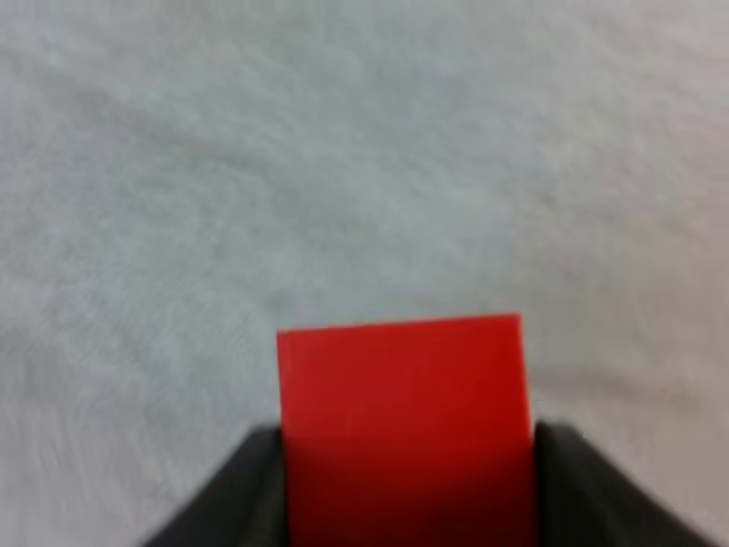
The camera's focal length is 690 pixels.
Input: Say the depth of the spot at (293, 418).
Output: 0.110 m.
Input: Say the depth of the red cube near (406, 427).
Output: 0.108 m.
Input: Say the depth of the spot at (568, 201).
Output: 0.393 m.
Input: Say the depth of the spot at (542, 234).
Output: 0.391 m.
